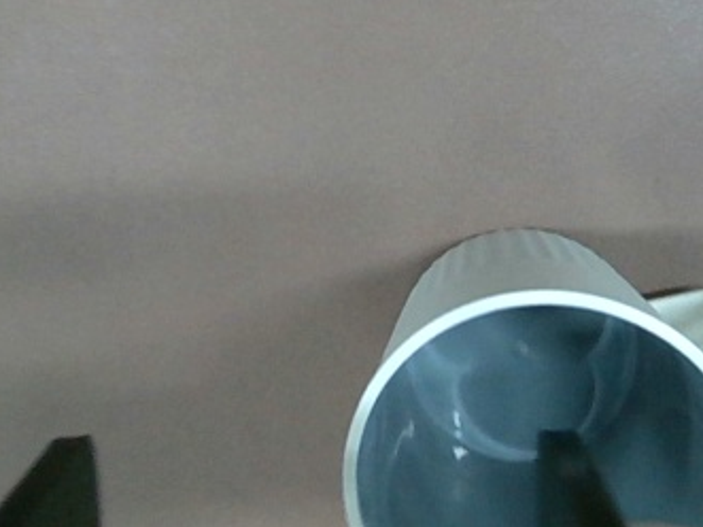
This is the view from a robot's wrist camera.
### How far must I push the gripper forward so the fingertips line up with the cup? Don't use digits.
Eight centimetres

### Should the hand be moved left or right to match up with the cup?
Right

